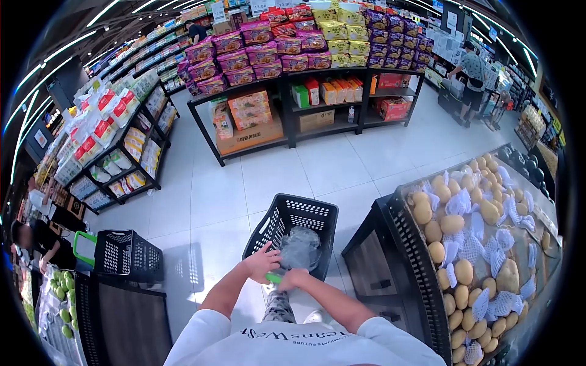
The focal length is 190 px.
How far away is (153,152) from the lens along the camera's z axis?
6.202ft

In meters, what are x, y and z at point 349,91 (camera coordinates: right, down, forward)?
(0.611, -0.935, 1.475)

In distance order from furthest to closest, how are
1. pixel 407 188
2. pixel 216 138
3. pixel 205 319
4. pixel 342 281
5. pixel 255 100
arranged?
pixel 216 138 > pixel 255 100 > pixel 342 281 > pixel 407 188 > pixel 205 319

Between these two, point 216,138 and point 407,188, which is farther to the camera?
point 216,138

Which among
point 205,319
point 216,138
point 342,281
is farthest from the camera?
point 216,138

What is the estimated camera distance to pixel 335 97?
1506 mm

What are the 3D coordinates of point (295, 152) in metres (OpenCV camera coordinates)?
(0.122, -0.421, 1.930)

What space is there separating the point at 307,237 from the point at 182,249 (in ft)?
3.781

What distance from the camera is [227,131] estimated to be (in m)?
1.610

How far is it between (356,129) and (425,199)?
1681 millimetres

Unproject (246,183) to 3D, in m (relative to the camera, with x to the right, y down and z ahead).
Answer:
(-0.358, -0.096, 1.806)

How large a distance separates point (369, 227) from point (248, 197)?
120.1 centimetres

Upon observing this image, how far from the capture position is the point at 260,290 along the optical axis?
4.214ft

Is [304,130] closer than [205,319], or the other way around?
[205,319]

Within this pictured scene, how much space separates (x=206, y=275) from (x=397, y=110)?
2.534 meters

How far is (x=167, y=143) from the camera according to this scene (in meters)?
2.302

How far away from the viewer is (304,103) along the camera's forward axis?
152.1 cm

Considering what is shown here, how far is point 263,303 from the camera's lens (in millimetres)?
1178

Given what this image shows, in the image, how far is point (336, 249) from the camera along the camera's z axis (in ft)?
4.392

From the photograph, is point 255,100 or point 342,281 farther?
point 255,100

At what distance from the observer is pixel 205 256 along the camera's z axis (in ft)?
4.782

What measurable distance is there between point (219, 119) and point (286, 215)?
1.022m

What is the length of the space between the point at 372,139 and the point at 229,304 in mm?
2043
